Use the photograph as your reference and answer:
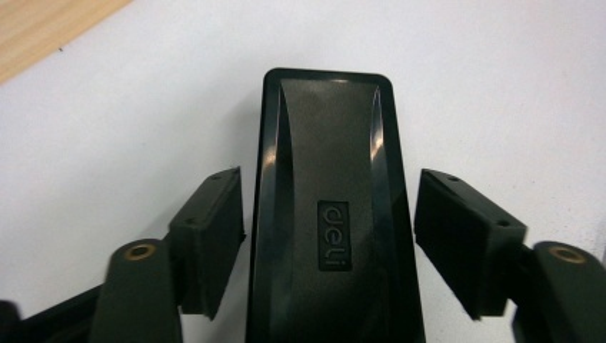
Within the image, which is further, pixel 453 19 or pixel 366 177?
pixel 453 19

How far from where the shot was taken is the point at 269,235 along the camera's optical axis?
7.8 centimetres

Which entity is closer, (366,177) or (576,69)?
(366,177)

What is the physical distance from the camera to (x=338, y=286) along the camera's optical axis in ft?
0.246

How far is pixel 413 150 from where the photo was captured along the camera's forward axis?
0.145 m

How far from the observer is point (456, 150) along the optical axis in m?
0.147

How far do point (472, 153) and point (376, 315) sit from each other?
10.6 cm

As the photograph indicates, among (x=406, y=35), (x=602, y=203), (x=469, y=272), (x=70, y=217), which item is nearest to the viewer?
(x=469, y=272)

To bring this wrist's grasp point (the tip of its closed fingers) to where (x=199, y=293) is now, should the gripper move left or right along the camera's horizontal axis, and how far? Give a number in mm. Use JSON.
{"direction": "left", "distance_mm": 32}

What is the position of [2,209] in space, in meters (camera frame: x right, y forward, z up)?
(-0.117, 0.120, -0.015)

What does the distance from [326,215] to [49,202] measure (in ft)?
0.377

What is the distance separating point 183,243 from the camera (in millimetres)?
64

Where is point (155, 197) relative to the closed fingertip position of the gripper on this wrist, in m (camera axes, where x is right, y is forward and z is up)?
(-0.070, 0.013, -0.003)

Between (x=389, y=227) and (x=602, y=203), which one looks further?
(x=602, y=203)

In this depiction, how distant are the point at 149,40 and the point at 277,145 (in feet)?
0.383

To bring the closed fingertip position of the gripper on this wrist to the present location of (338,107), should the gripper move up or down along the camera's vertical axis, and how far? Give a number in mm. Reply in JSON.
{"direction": "up", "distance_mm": 26}

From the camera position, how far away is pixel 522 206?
0.454ft

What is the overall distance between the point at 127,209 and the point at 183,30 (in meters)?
0.098

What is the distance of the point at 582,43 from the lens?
7.22 inches

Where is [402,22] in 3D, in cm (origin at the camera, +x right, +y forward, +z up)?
(5.7, 17.8, 8.6)

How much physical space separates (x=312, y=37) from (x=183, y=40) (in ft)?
0.221

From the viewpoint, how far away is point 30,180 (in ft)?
0.410

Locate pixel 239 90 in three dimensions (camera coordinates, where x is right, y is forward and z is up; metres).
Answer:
(-0.031, 0.150, 0.039)

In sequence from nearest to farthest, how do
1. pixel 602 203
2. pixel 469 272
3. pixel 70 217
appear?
1. pixel 469 272
2. pixel 70 217
3. pixel 602 203

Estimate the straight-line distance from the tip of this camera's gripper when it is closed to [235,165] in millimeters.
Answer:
46

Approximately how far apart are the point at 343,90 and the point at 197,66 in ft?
0.300

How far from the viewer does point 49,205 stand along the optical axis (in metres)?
0.122
